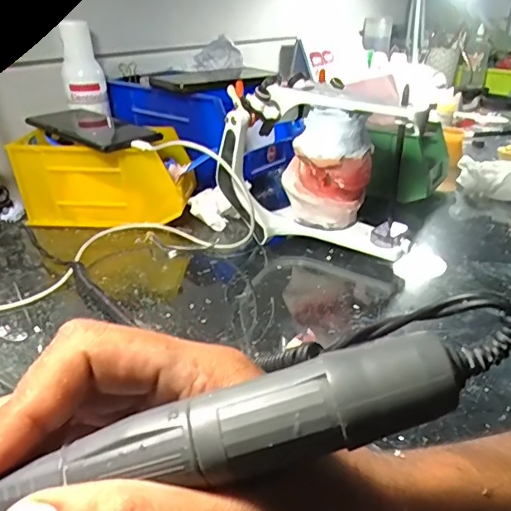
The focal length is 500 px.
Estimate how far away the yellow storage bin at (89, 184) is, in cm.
56.5
